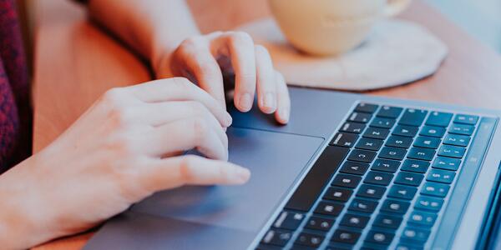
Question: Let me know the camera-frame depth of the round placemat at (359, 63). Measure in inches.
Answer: 42.2 inches.

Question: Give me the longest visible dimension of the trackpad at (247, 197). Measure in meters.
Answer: 0.171 meters.

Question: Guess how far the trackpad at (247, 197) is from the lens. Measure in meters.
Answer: 0.799 meters.

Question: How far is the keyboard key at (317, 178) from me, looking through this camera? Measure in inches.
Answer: 32.5 inches.

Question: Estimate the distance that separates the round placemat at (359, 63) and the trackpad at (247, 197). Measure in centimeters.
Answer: 32.8 centimeters.

